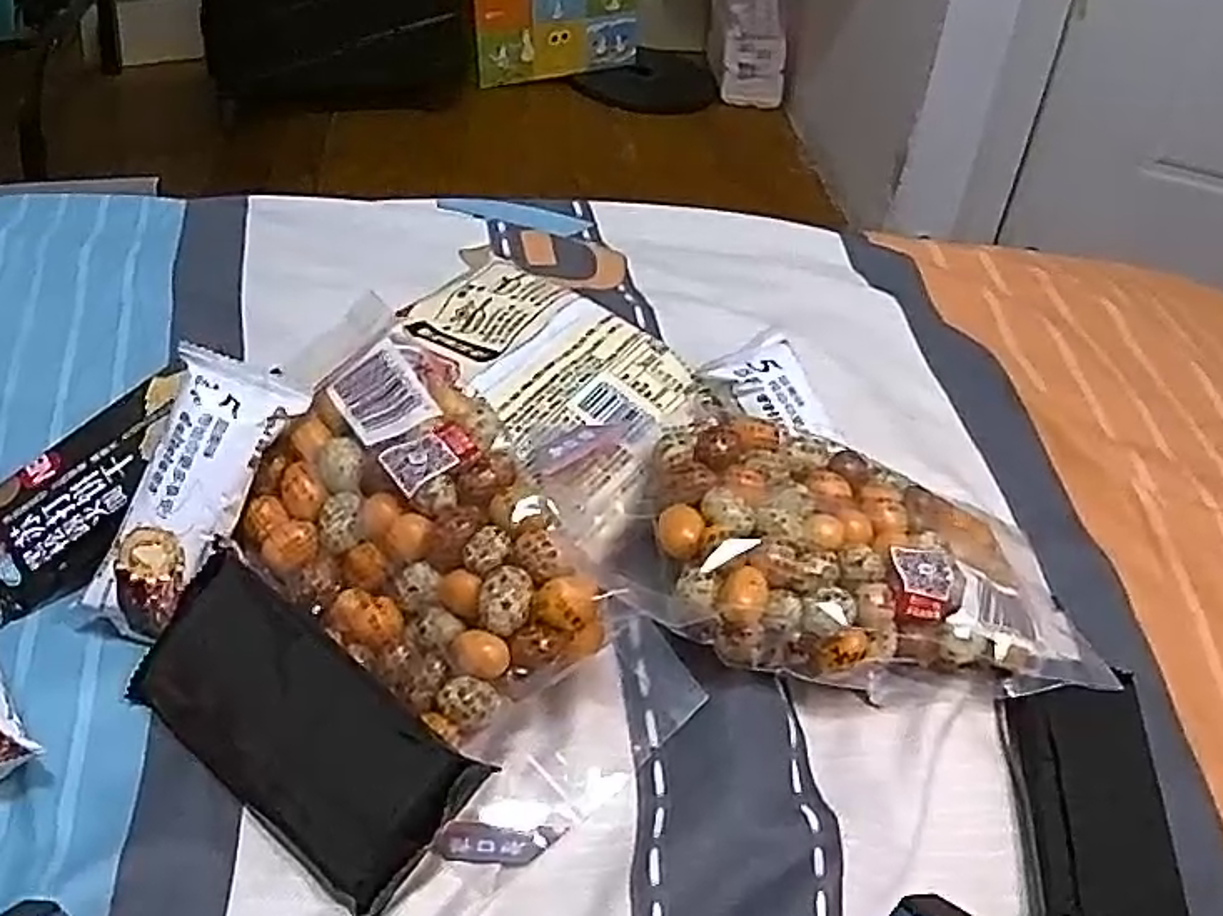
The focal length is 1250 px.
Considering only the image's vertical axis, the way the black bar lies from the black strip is up.
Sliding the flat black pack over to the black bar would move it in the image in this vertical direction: up.
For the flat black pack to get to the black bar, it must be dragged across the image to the left.
